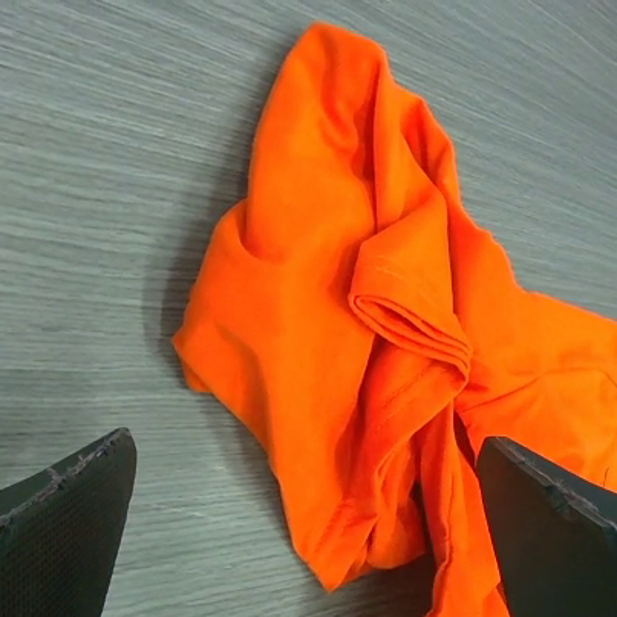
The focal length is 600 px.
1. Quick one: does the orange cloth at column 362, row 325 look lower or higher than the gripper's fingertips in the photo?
higher
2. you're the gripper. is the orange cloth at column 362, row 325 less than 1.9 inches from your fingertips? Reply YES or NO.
NO
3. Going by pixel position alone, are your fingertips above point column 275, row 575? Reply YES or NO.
YES
